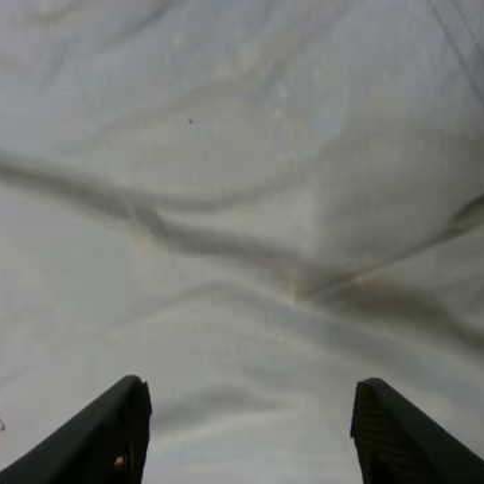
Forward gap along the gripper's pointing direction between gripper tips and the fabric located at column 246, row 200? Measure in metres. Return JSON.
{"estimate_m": 0.121}
